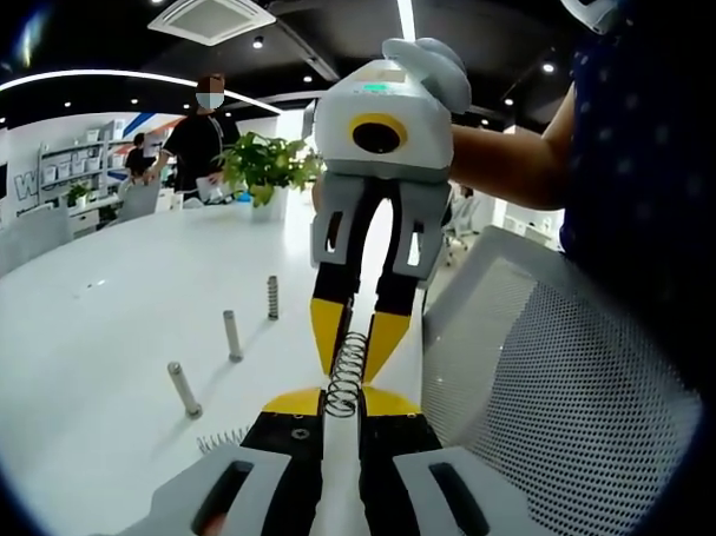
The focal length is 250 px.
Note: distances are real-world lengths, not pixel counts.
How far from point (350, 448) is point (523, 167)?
329 mm

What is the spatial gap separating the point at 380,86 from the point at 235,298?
0.346m

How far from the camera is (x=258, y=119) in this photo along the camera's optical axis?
4806 millimetres

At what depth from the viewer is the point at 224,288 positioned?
36.7 cm

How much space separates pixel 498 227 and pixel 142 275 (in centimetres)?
61.9

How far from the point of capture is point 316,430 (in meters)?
0.070

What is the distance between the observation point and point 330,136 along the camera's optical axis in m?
0.113

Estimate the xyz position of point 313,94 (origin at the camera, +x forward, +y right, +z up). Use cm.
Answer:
(422.8, -88.7, 361.5)

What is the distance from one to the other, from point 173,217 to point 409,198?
111.9cm

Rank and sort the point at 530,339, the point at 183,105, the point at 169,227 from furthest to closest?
the point at 183,105, the point at 169,227, the point at 530,339

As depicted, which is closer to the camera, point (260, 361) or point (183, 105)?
point (260, 361)

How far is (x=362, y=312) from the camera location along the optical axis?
355mm

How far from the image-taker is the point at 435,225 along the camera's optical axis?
13.6cm

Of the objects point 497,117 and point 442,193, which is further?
point 497,117

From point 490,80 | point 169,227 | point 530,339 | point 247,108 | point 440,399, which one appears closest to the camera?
point 530,339

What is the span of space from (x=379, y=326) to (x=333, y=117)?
109 millimetres

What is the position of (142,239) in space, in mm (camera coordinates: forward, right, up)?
(556, -666, 93)

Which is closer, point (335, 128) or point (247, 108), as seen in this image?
point (335, 128)

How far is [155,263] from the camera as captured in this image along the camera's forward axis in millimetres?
419

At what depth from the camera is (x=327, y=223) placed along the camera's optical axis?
14.9 centimetres

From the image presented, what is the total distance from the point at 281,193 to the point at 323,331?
795 mm

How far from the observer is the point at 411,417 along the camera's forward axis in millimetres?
78

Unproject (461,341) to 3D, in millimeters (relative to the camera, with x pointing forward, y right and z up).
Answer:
(264, 121, -84)
